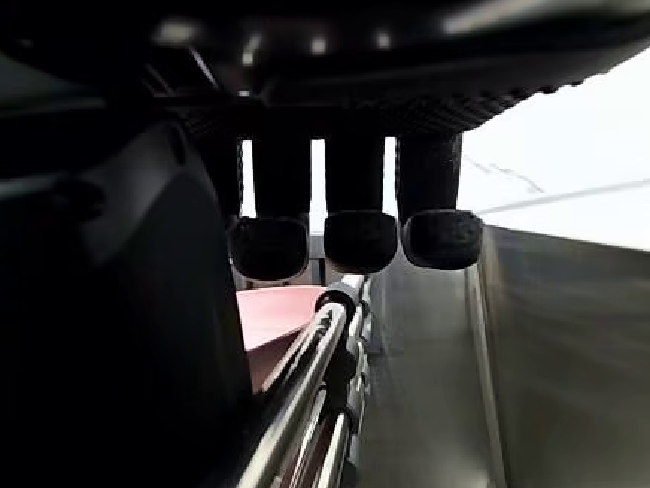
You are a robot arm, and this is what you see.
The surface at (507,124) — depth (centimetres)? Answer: About 44.9 cm.
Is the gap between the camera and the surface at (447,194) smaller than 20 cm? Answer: yep
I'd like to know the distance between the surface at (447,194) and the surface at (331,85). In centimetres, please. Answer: Just about 7.1 cm.
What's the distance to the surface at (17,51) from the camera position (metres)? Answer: It's 0.050 m away.
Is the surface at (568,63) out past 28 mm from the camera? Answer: yep
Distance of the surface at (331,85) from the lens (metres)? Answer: Approximately 0.062 m.
